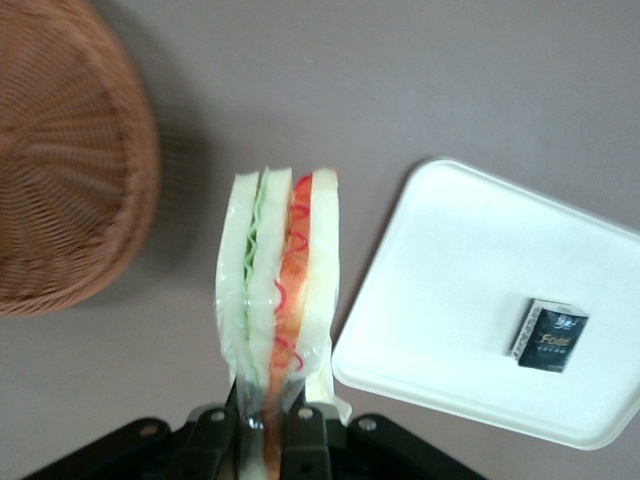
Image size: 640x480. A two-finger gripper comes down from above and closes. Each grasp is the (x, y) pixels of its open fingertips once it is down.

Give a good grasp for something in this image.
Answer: [[512, 325], [586, 335]]

